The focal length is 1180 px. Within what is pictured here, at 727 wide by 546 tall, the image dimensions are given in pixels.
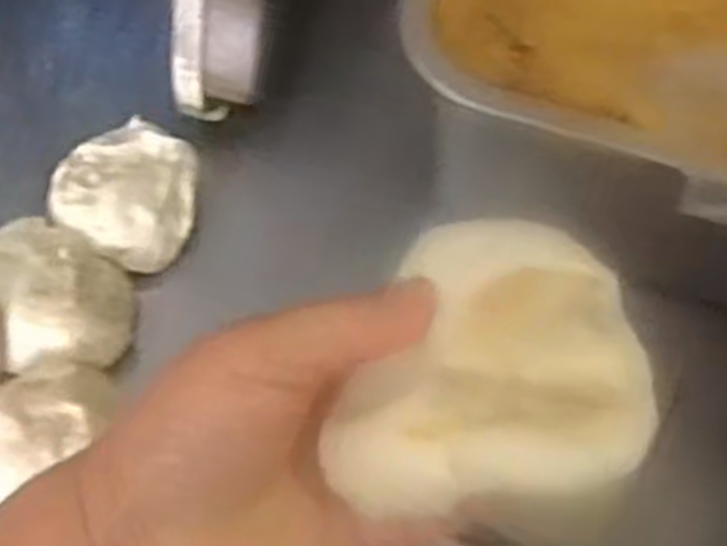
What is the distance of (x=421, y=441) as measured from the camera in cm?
30.3

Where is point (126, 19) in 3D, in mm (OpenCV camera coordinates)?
(-135, -144, 658)

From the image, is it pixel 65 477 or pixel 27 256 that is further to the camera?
pixel 27 256

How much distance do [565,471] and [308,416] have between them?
0.069 m

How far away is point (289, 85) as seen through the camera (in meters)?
0.648

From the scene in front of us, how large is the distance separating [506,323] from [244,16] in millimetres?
300

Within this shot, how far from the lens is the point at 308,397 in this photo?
319mm

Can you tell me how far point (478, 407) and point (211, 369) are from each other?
70 millimetres

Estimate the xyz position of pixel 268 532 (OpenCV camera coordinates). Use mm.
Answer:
(-26, 71, 329)

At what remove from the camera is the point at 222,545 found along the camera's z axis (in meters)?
0.325

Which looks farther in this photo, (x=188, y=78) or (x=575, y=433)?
(x=188, y=78)

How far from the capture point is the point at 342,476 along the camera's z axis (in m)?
0.317

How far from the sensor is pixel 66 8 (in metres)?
0.652

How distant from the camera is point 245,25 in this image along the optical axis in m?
0.559

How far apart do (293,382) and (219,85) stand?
29.9 cm

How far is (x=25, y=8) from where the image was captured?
25.72 inches

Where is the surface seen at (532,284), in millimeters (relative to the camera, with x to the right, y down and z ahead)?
(43, 3, 307)

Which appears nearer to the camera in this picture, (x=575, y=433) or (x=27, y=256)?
(x=575, y=433)

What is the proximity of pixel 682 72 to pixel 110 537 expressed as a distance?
0.864 ft

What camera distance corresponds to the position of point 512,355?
304 mm

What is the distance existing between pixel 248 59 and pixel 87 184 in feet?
0.331
